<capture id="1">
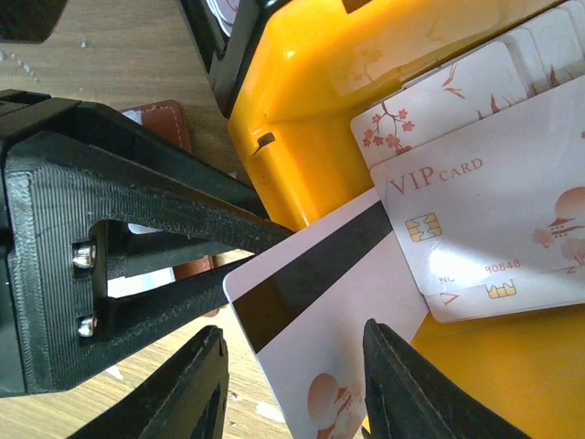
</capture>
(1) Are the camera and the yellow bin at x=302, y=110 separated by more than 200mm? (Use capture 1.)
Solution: No.
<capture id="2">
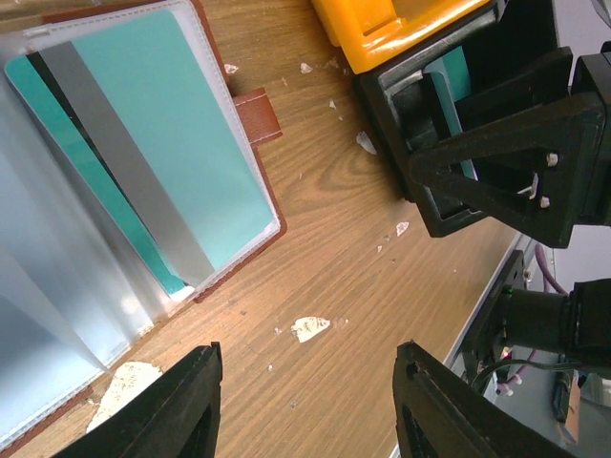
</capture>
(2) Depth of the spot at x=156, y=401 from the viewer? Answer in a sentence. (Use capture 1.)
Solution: The estimated depth of the spot at x=156, y=401 from the camera is 58mm.
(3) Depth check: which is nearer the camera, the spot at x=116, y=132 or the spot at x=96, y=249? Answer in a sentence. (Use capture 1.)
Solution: Between the spot at x=116, y=132 and the spot at x=96, y=249, the one closer to the camera is the spot at x=96, y=249.
